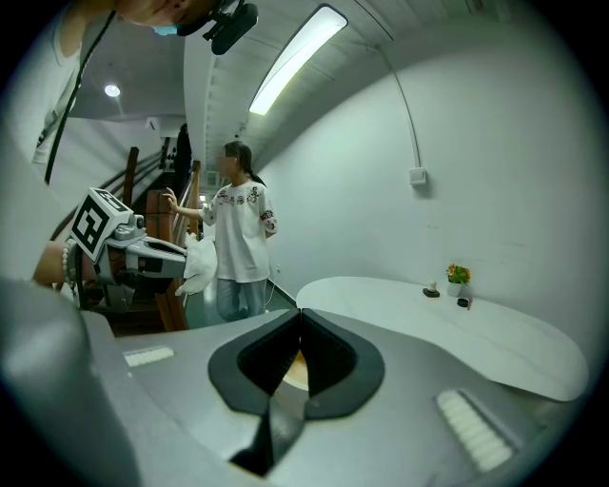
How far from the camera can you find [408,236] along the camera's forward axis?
726 mm

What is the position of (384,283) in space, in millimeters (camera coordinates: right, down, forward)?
(459, 254, 737)

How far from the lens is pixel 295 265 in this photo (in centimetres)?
175.2

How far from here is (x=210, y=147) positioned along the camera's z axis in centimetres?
227.4

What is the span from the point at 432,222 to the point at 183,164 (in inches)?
157.60

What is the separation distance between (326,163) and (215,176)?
11.384 ft

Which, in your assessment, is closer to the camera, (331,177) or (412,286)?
(412,286)

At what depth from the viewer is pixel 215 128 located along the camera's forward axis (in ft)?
5.758

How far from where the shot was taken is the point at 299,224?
5.416 ft

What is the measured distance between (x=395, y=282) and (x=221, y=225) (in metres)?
1.153

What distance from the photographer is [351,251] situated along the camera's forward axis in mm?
1072

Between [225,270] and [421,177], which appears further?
[225,270]

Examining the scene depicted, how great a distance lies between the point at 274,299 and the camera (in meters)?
2.008

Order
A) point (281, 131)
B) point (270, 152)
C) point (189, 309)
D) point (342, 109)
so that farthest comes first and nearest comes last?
point (270, 152)
point (281, 131)
point (189, 309)
point (342, 109)

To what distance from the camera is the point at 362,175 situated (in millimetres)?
957

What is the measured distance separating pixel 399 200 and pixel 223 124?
2.542 m

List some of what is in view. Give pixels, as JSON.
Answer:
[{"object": "desk", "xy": [448, 328]}]

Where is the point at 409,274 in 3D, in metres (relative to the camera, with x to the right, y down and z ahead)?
(0.616, 0.205, 0.719)
